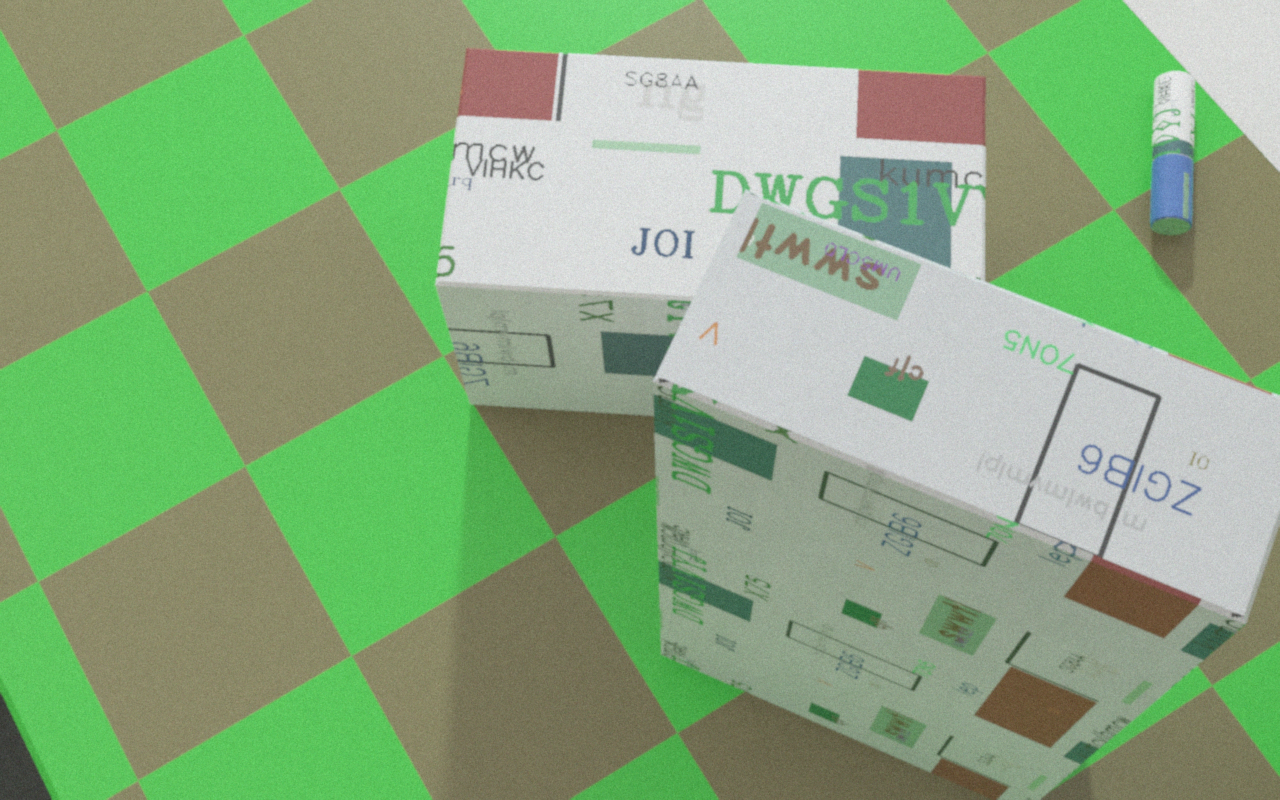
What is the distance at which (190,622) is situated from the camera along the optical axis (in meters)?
0.43

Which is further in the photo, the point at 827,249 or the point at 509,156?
the point at 509,156

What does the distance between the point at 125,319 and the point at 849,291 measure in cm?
25.4

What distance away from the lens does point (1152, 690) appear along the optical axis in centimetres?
29.5

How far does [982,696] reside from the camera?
0.34m

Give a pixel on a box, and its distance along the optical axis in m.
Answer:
[654, 191], 0.394 m

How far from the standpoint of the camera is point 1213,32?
0.49 meters

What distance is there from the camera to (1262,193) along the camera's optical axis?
47.2 centimetres

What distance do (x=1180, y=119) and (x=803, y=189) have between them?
0.13m

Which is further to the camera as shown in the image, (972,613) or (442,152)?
(442,152)

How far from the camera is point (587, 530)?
441 mm

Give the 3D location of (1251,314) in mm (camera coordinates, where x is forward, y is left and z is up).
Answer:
(459, -157, 22)

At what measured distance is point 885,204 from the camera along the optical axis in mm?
392

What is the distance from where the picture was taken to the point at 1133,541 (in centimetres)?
25.6

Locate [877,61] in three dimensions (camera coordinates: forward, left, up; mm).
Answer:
(489, -65, 93)

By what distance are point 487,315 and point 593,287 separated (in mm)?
29

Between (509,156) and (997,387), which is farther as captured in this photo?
(509,156)

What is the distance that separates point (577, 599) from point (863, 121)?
0.13 metres
